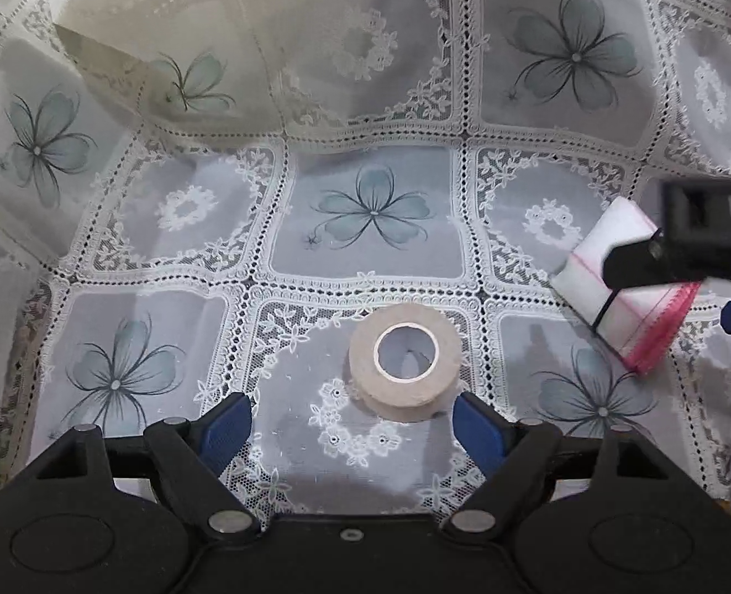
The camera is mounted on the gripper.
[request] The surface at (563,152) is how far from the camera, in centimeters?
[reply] Roughly 23.7 centimeters
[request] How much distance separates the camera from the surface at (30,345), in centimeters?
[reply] Roughly 17.6 centimeters
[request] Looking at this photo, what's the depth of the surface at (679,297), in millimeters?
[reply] Roughly 161 millimeters
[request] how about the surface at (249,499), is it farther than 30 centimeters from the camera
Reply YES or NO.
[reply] NO
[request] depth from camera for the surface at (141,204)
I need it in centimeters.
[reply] Roughly 24.8 centimeters
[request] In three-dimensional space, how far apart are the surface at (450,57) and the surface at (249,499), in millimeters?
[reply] Roughly 248 millimeters
